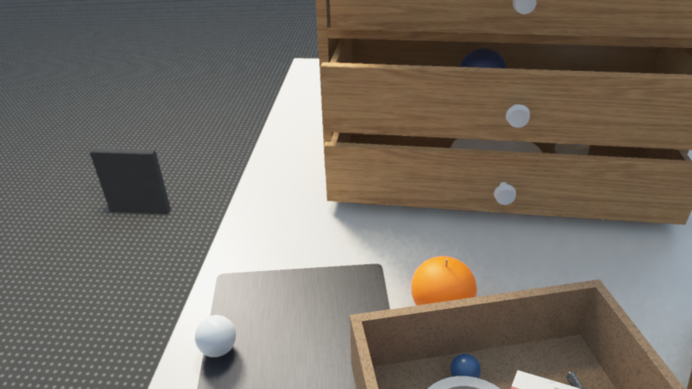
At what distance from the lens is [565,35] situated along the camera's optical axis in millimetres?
700

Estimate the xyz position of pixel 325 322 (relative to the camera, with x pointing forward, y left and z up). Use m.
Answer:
(0.617, 0.023, -0.145)

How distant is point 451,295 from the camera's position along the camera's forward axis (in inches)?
22.64

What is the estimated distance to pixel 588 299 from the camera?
0.558 metres

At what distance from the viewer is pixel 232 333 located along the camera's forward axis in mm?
569

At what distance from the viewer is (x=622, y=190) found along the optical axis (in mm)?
704

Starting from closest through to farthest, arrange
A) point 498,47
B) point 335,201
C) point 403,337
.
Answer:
point 403,337, point 335,201, point 498,47

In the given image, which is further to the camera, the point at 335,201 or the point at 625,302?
the point at 335,201

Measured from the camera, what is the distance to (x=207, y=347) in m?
0.557

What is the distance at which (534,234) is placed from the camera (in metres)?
0.737

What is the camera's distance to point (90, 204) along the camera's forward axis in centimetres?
224.9

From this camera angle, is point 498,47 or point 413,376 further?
point 498,47

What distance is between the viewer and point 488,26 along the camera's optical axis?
27.37 inches

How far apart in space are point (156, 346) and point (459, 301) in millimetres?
1348

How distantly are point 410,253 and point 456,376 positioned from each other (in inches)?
8.14

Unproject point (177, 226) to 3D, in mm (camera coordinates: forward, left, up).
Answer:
(2115, 656, -125)

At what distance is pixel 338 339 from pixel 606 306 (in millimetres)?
276

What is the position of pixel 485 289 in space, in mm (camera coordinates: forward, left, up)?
(654, -168, -115)

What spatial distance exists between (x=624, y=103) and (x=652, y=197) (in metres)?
0.144

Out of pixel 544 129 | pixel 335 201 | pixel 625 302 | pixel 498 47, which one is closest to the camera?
pixel 625 302

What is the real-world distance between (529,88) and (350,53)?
0.310 meters

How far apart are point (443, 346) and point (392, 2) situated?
0.426 metres
